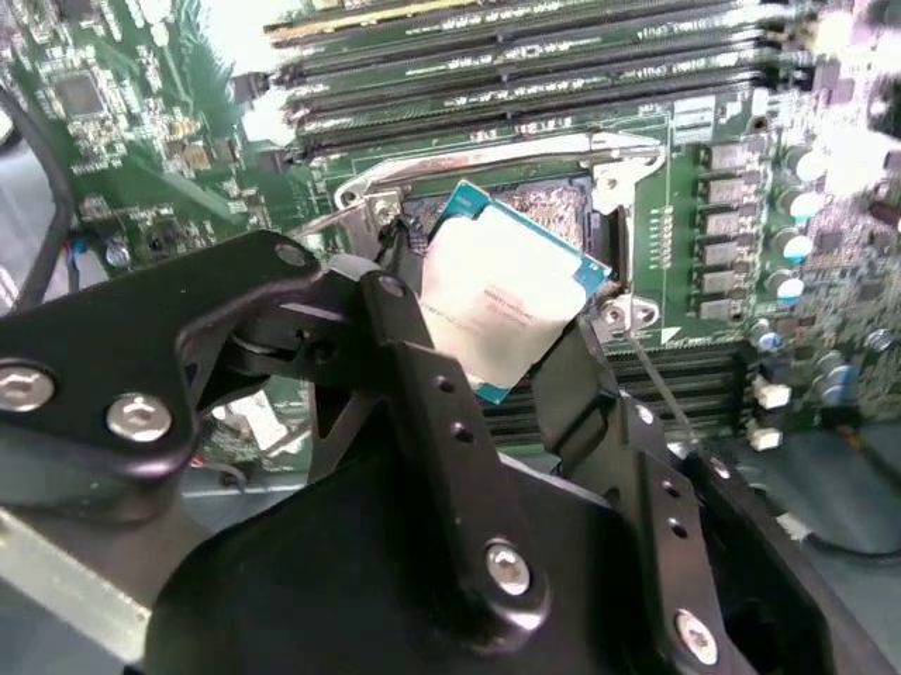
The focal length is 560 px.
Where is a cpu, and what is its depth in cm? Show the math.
Pixel: (500, 301)
Edge pixels: (424, 255), (556, 339)
Size in the image = sqrt((556 - 424)**2 + (339 - 255)**2) = 156 px
Actual size ~ 4.4 cm
Distance = focal length * actual size / size in the image = 560 * 4.4 / 156 = 15.8 cm
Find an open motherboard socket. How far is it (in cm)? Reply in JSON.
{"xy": [552, 201], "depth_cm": 17.5}
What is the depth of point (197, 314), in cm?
8.1
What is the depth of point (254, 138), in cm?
17.3
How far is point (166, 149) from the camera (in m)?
0.176
